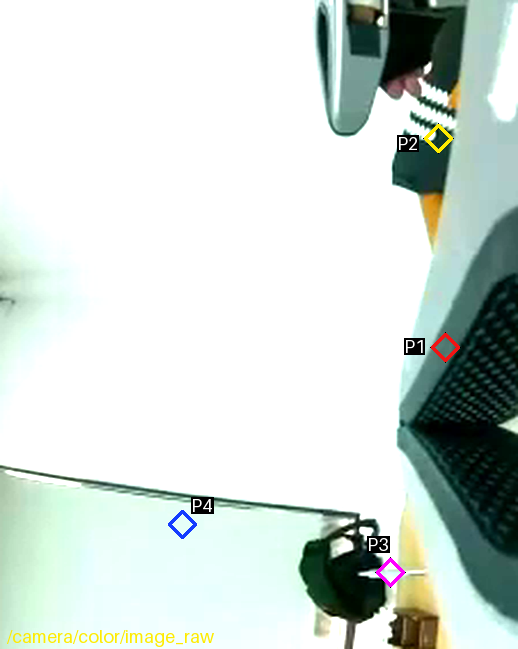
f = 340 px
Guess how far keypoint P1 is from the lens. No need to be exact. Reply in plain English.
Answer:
The estimated depth of keypoint P1 from the camera is 8 cm.
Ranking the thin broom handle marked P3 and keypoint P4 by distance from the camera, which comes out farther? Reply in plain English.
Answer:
Of the two, the thin broom handle marked P3 and keypoint P4, the farther is keypoint P4.
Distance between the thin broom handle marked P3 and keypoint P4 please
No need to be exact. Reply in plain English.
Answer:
The vector from the thin broom handle marked P3 to keypoint P4 has a length of 113 cm.
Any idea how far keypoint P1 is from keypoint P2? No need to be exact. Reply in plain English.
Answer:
The 3D distance between keypoint P1 and keypoint P2 comes to 129 cm.
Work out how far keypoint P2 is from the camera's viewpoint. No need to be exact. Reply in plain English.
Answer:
In this image, the depth of keypoint P2 is roughly 107 cm.
